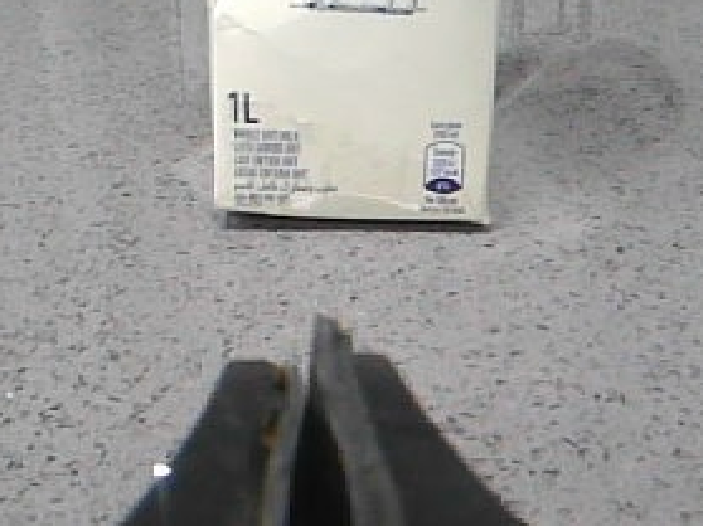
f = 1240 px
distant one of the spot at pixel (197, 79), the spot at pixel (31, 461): the spot at pixel (197, 79)
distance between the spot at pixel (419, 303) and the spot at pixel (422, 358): 2.4 cm
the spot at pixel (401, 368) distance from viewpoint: 27.6 cm
